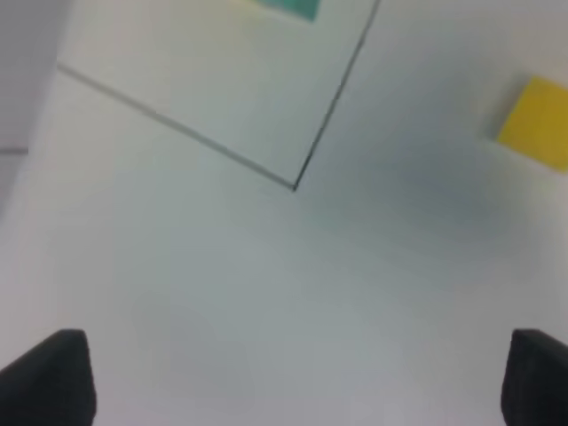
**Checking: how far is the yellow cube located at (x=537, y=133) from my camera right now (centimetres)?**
33 centimetres

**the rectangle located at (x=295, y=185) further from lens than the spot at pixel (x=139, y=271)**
Nope

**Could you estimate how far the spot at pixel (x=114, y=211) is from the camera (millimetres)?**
488 millimetres

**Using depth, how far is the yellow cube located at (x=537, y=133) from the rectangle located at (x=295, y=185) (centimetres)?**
17 centimetres

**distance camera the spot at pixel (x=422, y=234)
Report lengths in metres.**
0.36 metres

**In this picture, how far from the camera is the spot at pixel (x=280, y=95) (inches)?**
16 inches

